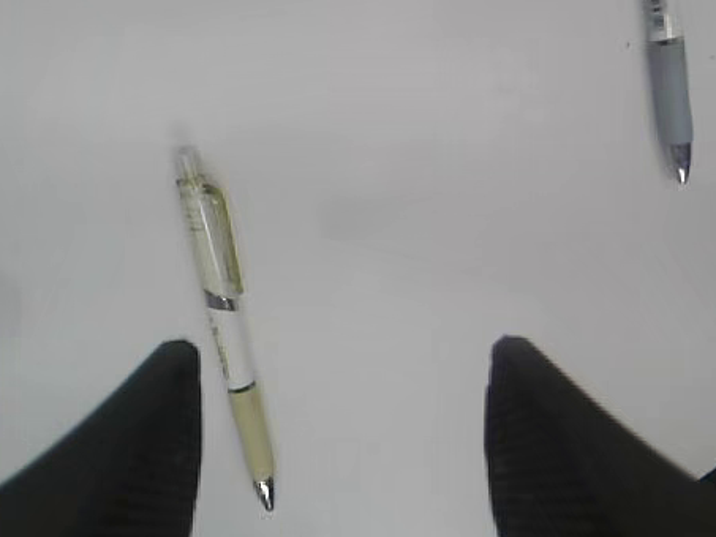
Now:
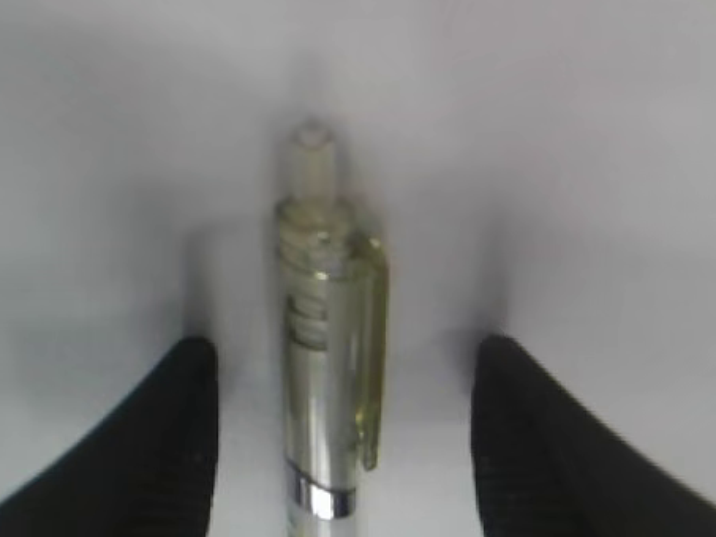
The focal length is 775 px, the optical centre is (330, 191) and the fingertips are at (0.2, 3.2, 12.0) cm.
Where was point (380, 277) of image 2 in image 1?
[219, 201]
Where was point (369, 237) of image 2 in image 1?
[212, 187]
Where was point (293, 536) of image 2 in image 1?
[212, 326]
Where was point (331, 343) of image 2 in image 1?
[205, 228]
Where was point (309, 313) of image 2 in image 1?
[194, 216]
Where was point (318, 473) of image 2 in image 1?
[217, 288]
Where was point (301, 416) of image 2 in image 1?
[203, 263]
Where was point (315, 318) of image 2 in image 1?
[197, 218]
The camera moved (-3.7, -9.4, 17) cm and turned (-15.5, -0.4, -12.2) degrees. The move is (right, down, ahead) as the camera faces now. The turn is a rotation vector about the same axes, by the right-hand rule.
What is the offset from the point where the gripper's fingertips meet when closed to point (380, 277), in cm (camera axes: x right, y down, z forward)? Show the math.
Same point in image 1: (219, 201)
Lens distortion: small
With the camera's turn undone = (219, 201) rotated by (15.5, 0.4, 12.2) degrees = (244, -36)
Parallax in y = -36 - 277 = -313 px
Pixels from centre = -36 - 191 = -227 px
Depth = (focal length * move down - pixels from centre * move ahead) / parallax = (775 * (-9.4) - (-227) * 17) / (-313) = (-7285 - (-3859)) / (-313) = -3426 / (-313) = 10.9 cm
Right of the camera = (x - centre x) * depth / focal length = (380 - 330) * 10.9 / 775 = 0.7 cm
Down from the camera = (y - centre y) * depth / focal length = (277 - 191) * 10.9 / 775 = 1.2 cm
From the fingertips = (right, down, depth) - fingertips = (0.7, 1.2, 10.9) - (0.2, 3.2, 12.0) = (0.5, -2.0, -1.1) cm
Between the fingers? no
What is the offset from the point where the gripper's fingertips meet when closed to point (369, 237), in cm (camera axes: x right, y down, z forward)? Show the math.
Same point in image 1: (212, 187)
Lens distortion: small
With the camera's turn undone = (212, 187) rotated by (15.5, 0.4, 12.2) degrees = (239, -52)
Parallax in y = -52 - 237 = -289 px
Pixels from centre = -52 - 191 = -243 px
Depth = (focal length * move down - pixels from centre * move ahead) / parallax = (775 * (-9.4) - (-243) * 17) / (-289) = (-7285 - (-4131)) / (-289) = -3154 / (-289) = 10.9 cm
Right of the camera = (x - centre x) * depth / focal length = (369 - 330) * 10.9 / 775 = 0.5 cm
Down from the camera = (y - centre y) * depth / focal length = (237 - 191) * 10.9 / 775 = 0.6 cm
From the fingertips = (right, down, depth) - fingertips = (0.5, 0.6, 10.9) - (0.2, 3.2, 12.0) = (0.3, -2.6, -1.1) cm
Between the fingers? no
